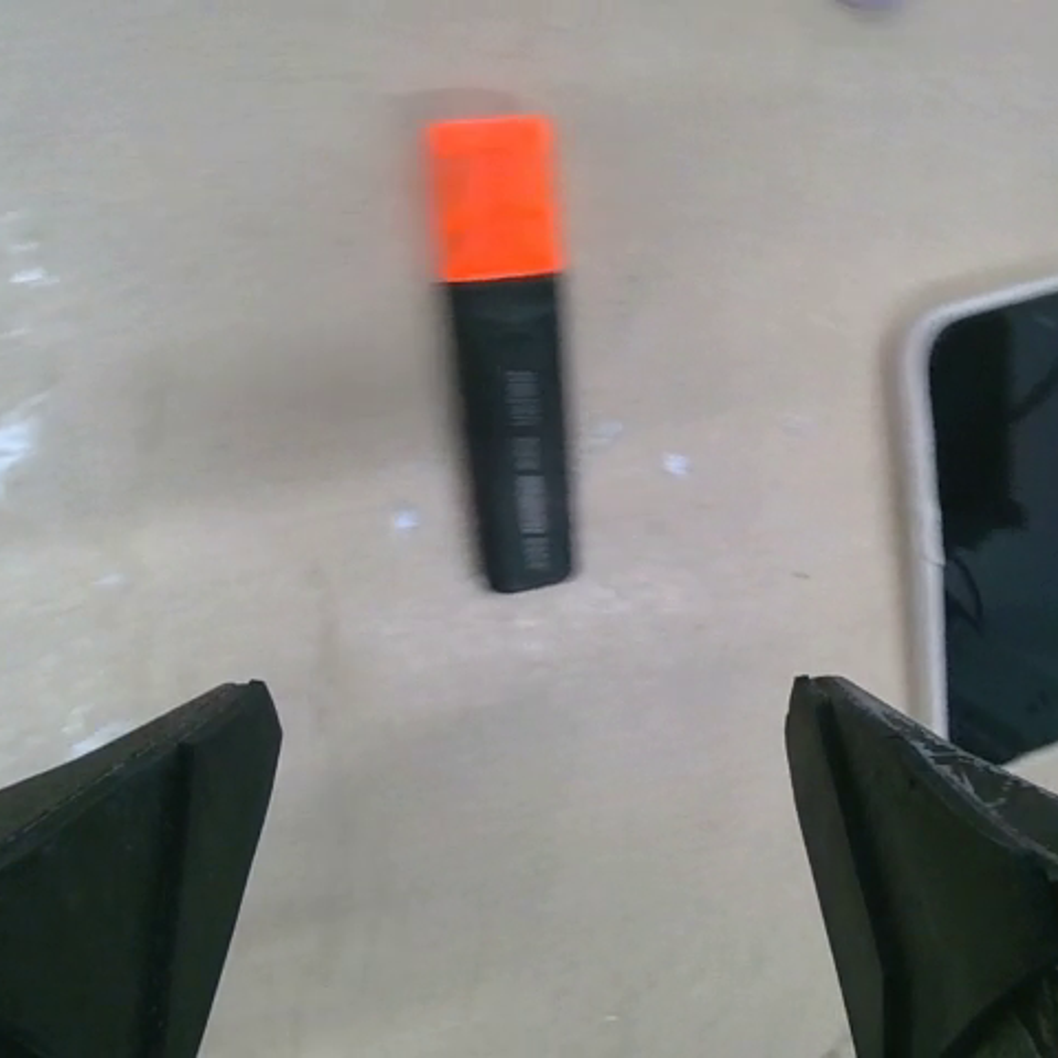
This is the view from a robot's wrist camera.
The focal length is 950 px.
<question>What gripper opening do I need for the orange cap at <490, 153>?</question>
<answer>0.025 metres</answer>
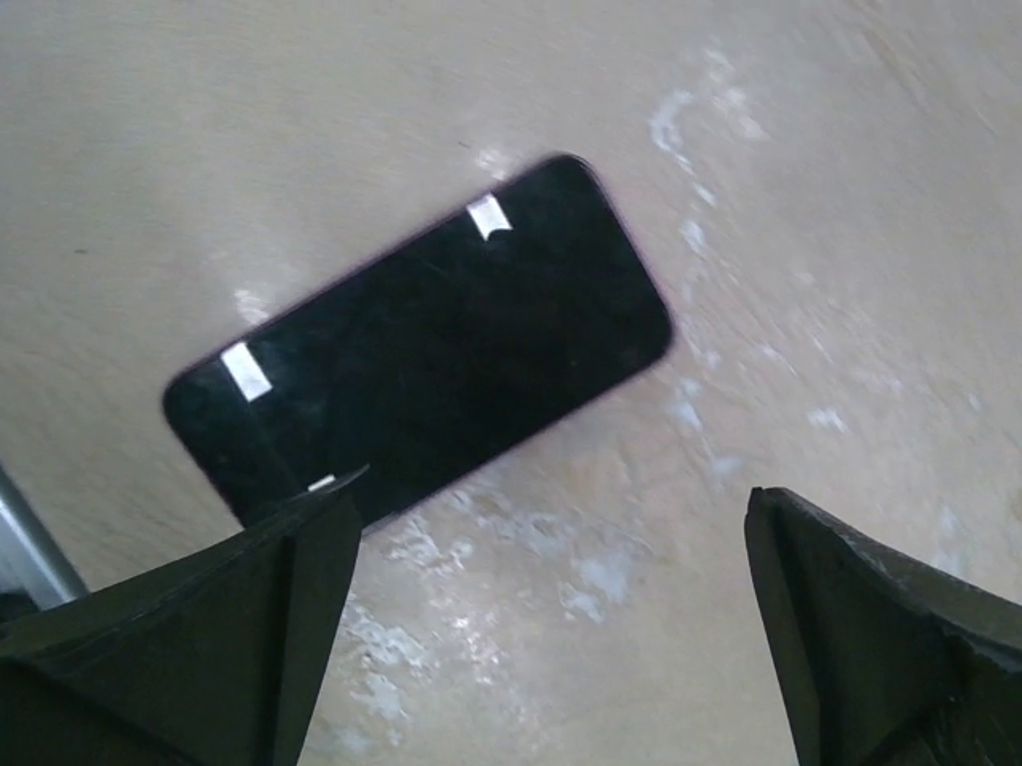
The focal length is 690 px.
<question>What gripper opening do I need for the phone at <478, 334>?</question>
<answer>0.069 metres</answer>
